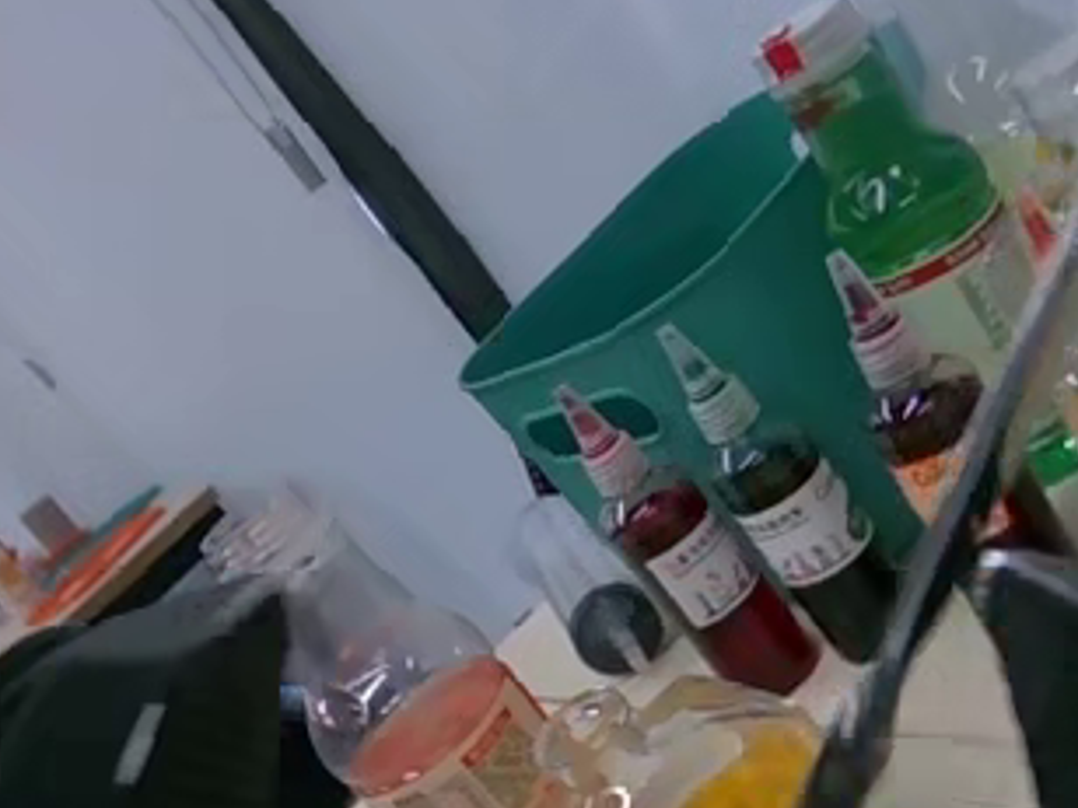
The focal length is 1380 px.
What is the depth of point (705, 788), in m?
0.359
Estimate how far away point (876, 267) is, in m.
0.497
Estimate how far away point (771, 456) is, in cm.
47.5
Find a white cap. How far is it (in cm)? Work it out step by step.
Location: (726, 410)
Edge pixels: (668, 325), (741, 436)
Span in pixels = √((741 - 668)² + (436 - 325)²) = 133 px
Actual span ≈ 4.6 cm
Depth = focal length × actual span / span in pixels = 1380 × 4.6 / 133 = 47.7 cm
